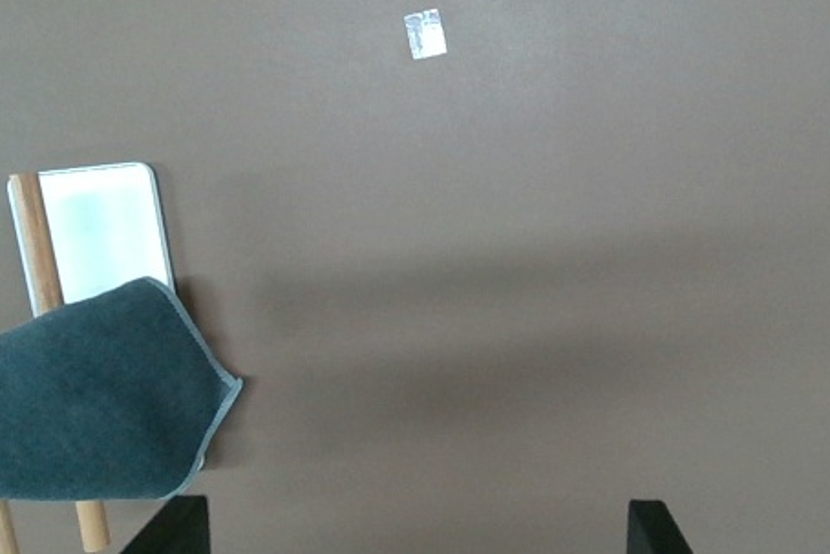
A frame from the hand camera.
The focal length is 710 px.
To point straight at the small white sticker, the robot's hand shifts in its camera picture up.
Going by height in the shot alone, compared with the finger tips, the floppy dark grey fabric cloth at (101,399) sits higher.
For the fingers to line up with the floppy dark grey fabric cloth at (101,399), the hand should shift 212 mm left.
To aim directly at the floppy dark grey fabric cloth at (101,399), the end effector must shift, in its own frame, down.
